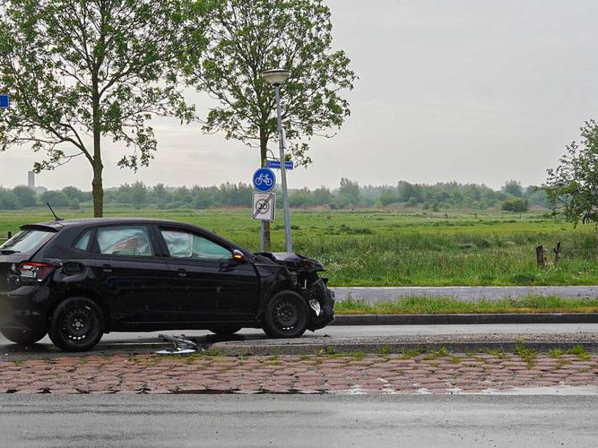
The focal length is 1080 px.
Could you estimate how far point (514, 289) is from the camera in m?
23.0

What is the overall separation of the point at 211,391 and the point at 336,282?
1671 centimetres

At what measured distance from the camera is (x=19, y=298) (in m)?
12.2

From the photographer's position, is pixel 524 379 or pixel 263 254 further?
pixel 263 254

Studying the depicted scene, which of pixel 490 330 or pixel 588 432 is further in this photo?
pixel 490 330

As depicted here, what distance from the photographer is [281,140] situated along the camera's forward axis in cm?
2426

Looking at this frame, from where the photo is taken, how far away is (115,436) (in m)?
7.23

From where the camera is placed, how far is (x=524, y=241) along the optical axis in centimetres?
5188

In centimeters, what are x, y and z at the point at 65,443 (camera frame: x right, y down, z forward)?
(-146, 139, 704)

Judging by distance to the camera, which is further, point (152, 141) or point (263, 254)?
point (152, 141)

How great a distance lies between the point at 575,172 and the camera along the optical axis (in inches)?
1356

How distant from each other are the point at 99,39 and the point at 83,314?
90.4 feet

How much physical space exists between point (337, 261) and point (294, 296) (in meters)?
20.5

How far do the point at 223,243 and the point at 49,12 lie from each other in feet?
88.9

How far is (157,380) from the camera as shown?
972 centimetres

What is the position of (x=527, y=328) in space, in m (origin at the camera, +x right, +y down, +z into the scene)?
(3.30, 1.52, 15.39)

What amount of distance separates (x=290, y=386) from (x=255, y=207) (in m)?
13.7

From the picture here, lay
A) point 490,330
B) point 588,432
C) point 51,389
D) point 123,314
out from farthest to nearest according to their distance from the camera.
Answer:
point 490,330 → point 123,314 → point 51,389 → point 588,432

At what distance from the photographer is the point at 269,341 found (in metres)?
12.0

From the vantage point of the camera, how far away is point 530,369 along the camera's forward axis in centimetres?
996

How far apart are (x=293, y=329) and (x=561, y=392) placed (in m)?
5.00

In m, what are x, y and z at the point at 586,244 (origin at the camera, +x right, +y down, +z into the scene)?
(10.07, 0.71, 37.10)

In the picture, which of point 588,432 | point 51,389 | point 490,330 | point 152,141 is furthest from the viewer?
point 152,141
